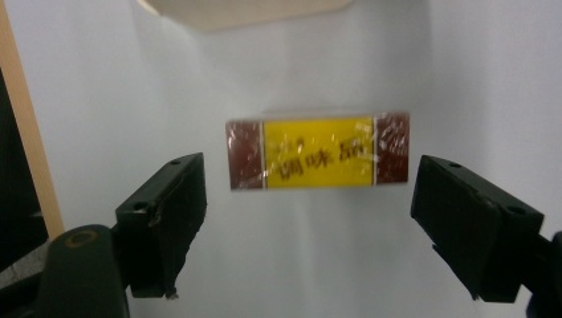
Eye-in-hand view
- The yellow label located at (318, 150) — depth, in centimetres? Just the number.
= 9.3
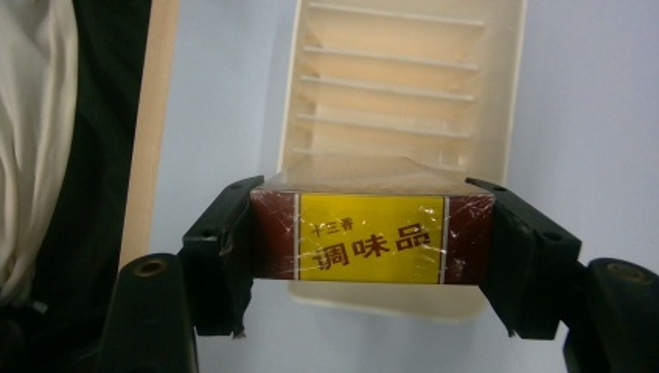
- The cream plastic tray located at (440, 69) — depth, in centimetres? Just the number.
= 24.5
